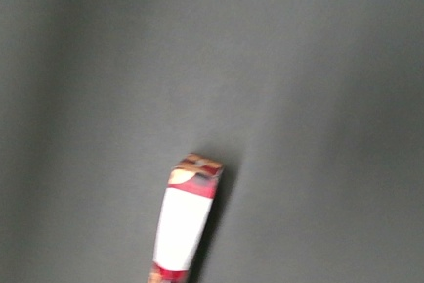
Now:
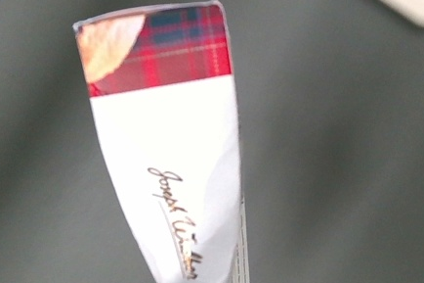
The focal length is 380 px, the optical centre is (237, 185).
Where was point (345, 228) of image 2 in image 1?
out of view
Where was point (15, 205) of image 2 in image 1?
[70, 132]
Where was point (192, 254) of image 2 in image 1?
moved
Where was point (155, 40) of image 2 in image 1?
moved
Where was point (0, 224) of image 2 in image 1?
[61, 162]
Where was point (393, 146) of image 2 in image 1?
out of view
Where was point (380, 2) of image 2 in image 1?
out of view
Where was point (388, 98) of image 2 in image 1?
out of view
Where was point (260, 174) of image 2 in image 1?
out of view
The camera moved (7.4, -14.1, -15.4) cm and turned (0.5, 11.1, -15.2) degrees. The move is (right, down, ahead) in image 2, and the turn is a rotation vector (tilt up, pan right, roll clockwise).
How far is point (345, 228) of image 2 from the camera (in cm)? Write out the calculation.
Match in image 1: out of view, so can't triangulate
Depth by eye ~ 56.9 cm
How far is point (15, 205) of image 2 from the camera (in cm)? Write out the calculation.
Match in image 1: (70, 132)
Lens distortion: small
Without the rotation = (70, 132) rotated by (-0.5, -11.1, 15.2) degrees = (-3, 73)
Disparity in y = 73 - 205 = -132 px
Pixels from centre = 73 - 185 = -112 px
Depth = (focal length * move down - pixels from centre * move ahead) / disparity = (380 * (-14.1) - (-112) * (-15.4)) / (-132) = (-5358 - 1724.8) / (-132) = -7082.8 / (-132) = 53.7 cm
